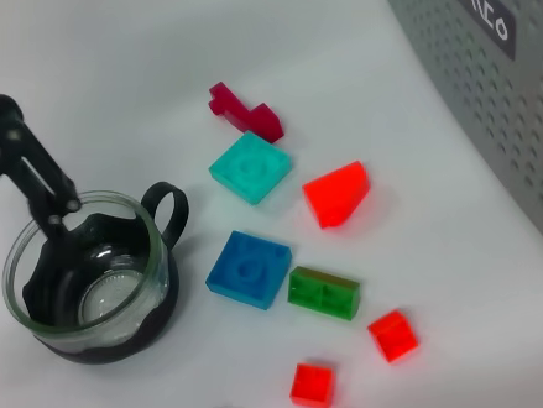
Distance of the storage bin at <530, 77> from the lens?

28.1 cm

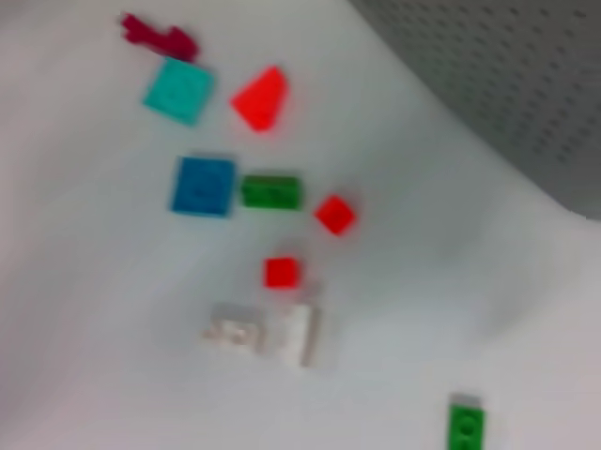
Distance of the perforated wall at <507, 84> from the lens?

22.3 cm

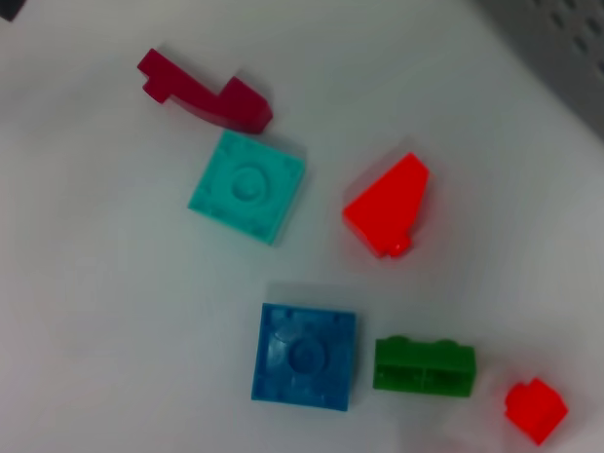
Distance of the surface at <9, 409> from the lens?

20.8 cm

